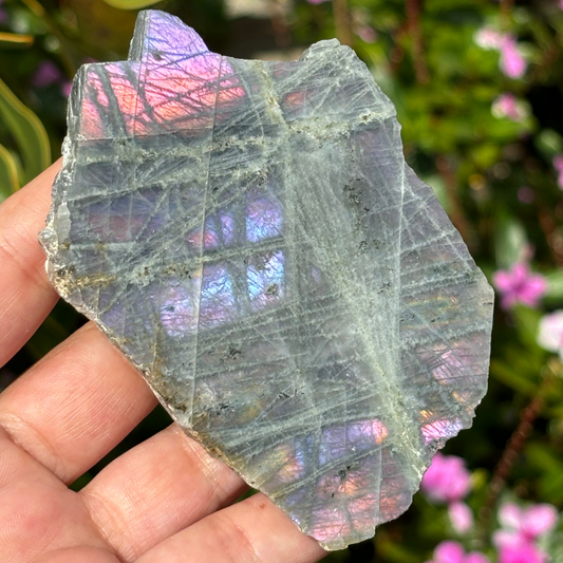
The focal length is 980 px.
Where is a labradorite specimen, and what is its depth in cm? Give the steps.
Position in the image: (274, 268)
Edge pixels: (130, 53), (417, 484)
Size in pixels = √((417 − 130)² + (484 − 53)²) = 518 px
Real size ≈ 10.0 cm
Depth = focal length × real size / size in pixels = 980 × 10.0 / 518 = 18.9 cm
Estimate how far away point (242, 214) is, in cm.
18.7
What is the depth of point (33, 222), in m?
0.200
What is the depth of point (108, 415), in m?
0.204
